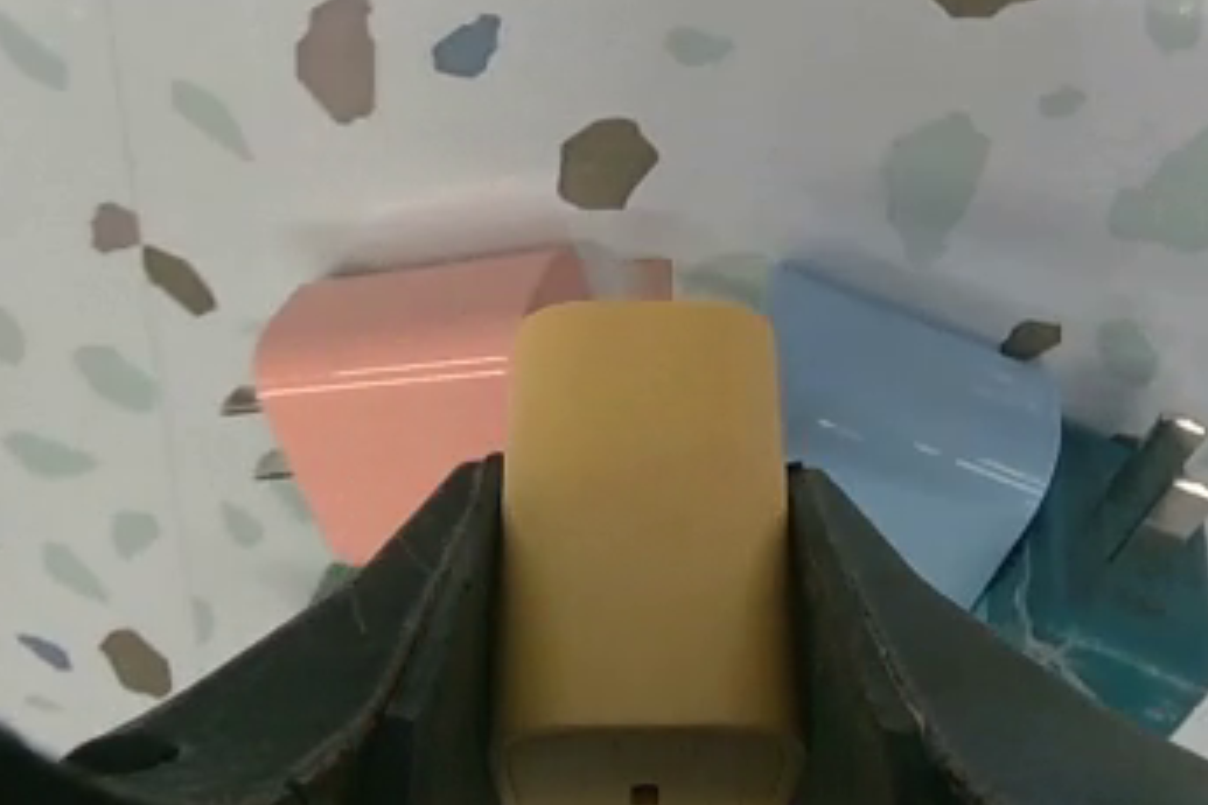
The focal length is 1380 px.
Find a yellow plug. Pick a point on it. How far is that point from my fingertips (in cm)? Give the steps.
Where the fingertips would meet: pixel (648, 502), depth ≈ 14.9 cm
Yellow plug: pixel (646, 680), depth ≈ 11.5 cm
Ahead = object depth - fingertip depth = 11.5 - 14.9 = -3.4 cm
Right of the fingertips ≈ 0.0 cm
Down from the fingertips ≈ 1.1 cm
Distance = sqrt(ahead^2 + right^2 + down^2) = sqrt((-3.4)^2 + 0.0^2 + 1.1^2) = 3.6 cm
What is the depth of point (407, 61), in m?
0.188
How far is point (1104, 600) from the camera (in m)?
0.172
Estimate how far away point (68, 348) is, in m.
0.231
